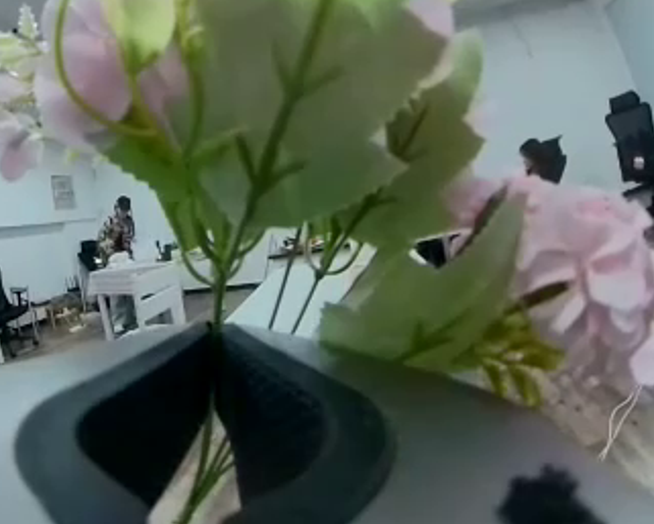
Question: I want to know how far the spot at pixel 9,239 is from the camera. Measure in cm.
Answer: Roughly 273.6 cm.

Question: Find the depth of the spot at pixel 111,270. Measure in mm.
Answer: Roughly 2420 mm.

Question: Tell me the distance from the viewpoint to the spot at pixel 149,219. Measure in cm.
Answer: Roughly 415.7 cm.

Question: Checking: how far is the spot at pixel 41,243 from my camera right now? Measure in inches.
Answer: Roughly 128.1 in.

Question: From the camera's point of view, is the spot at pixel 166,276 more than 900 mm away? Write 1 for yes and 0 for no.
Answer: 1

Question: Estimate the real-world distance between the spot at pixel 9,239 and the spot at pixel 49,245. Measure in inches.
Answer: Roughly 26.6 in.

